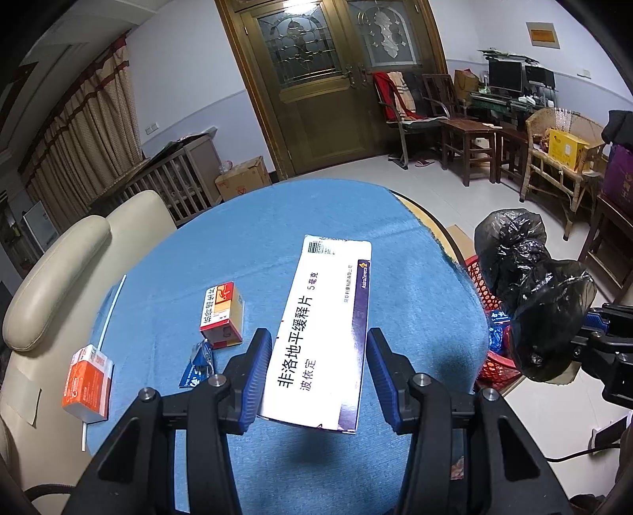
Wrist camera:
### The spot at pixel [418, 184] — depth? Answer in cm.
186.0

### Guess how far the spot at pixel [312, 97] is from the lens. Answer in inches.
84.3

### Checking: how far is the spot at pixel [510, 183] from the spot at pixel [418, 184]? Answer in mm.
921

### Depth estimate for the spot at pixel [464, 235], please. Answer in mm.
609

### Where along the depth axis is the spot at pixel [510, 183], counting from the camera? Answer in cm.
155.8

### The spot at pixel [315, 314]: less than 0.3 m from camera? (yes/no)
yes

